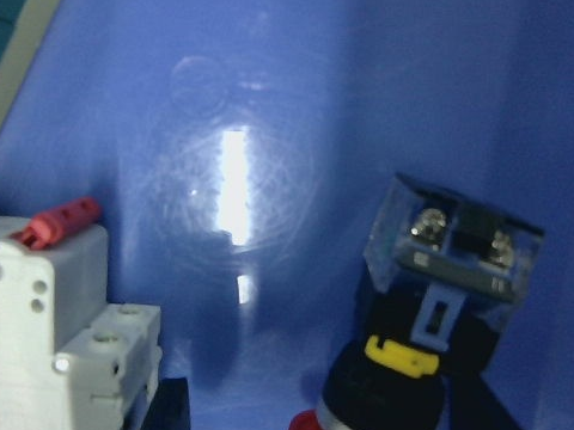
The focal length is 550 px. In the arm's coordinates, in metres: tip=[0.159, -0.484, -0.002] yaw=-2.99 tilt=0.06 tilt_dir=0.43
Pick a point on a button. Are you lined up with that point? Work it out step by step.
Button: pixel (426, 319)
Going straight down, the gripper lands at: (316, 398)
Offset right in the image ≈ 0.023 m
Offset up in the image ≈ 0.036 m
Image right, in the arm's axes = (cos(yaw), sin(yaw)) = (cos(-2.99), sin(-2.99)) = (-0.989, -0.151)
Image up, in the arm's axes = (-sin(yaw), cos(yaw)) = (0.151, -0.989)
Move = offset right × image right + offset up × image up = 0.023 × (-0.989, -0.151) + 0.036 × (0.151, -0.989) = (-0.017, -0.039) m
Target = tip + move = (0.159, -0.484) + (-0.017, -0.039) = (0.142, -0.523) m
Length of the move = √((-0.017)² + (-0.039)²) = 0.043 m
Lined up (within 0.02 m)? 0.043 ≥ 0.02, so no
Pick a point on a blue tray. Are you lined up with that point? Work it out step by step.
Blue tray: pixel (248, 91)
Going straight down, the gripper lands at: (316, 398)
Offset right in the image ≈ -0.017 m
Offset up in the image ≈ 0.088 m
Image right, in the arm's axes = (cos(yaw), sin(yaw)) = (cos(-2.99), sin(-2.99)) = (-0.989, -0.151)
Image up, in the arm's axes = (-sin(yaw), cos(yaw)) = (0.151, -0.989)
Move = offset right × image right + offset up × image up = -0.017 × (-0.989, -0.151) + 0.088 × (0.151, -0.989) = (0.030, -0.084) m
Target = tip + move = (0.159, -0.484) + (0.030, -0.084) = (0.189, -0.568) m
Length of the move = √(0.030² + (-0.084)²) = 0.089 m
Lined up (within 0.02 m)? 0.089 ≥ 0.02, so no
